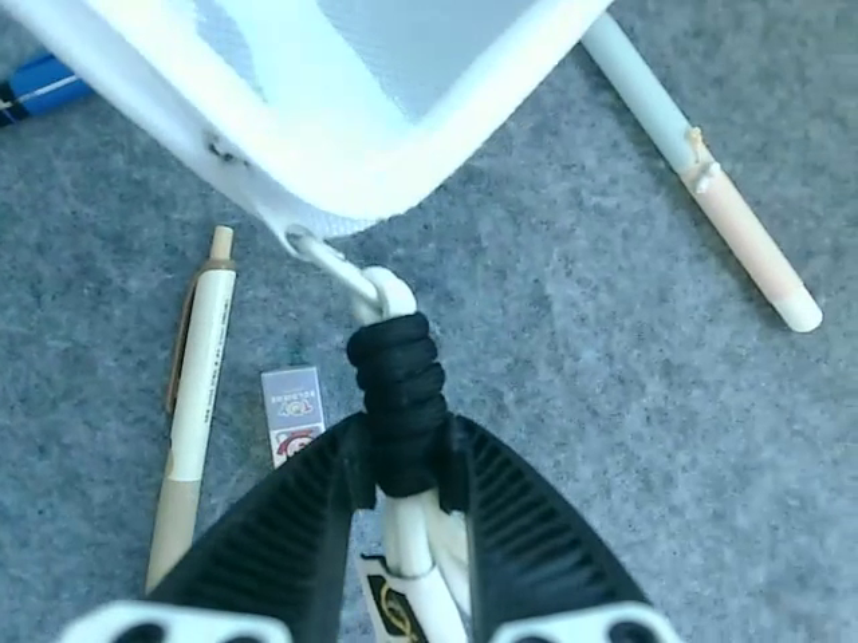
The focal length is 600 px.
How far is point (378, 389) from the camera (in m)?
0.122
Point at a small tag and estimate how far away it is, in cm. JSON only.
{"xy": [290, 389], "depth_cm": 18.8}
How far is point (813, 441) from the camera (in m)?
0.223
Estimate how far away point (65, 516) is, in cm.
18.0
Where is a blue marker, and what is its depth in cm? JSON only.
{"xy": [43, 86], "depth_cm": 17.9}
